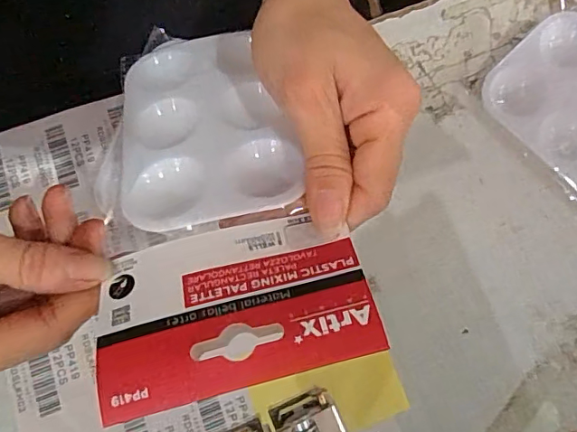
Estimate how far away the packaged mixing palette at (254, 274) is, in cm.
22.9
